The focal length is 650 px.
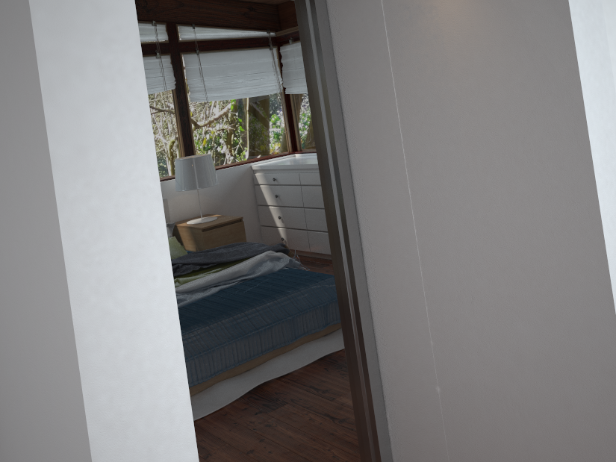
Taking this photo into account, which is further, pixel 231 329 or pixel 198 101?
pixel 198 101

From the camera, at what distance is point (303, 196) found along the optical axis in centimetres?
612

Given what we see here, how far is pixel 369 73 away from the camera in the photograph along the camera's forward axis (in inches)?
74.2

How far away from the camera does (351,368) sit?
220cm

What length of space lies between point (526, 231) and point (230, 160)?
525 centimetres

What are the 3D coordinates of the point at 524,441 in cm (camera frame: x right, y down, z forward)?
(55, 52, 181)

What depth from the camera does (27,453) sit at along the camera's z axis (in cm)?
123

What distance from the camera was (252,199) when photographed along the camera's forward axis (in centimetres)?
671

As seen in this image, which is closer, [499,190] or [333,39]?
[499,190]

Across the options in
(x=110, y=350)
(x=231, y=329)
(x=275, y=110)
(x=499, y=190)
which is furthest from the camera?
(x=275, y=110)

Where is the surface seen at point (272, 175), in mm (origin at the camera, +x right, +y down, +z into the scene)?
(-352, -544, 6420)

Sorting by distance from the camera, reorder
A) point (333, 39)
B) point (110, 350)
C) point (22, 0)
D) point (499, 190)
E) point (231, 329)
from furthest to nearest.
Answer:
1. point (231, 329)
2. point (333, 39)
3. point (499, 190)
4. point (110, 350)
5. point (22, 0)

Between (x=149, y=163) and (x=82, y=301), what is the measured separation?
212 millimetres

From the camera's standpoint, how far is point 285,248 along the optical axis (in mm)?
4926

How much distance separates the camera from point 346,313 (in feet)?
7.02

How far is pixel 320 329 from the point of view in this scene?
412 centimetres

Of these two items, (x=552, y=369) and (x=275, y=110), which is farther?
(x=275, y=110)

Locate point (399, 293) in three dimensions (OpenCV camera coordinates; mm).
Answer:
(272, 179, 2019)

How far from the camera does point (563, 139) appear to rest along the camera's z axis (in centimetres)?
149

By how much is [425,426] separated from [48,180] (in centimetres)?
150

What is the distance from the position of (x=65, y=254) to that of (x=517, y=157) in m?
1.11

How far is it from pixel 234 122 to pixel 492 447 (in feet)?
17.1

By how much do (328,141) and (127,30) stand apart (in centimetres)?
114
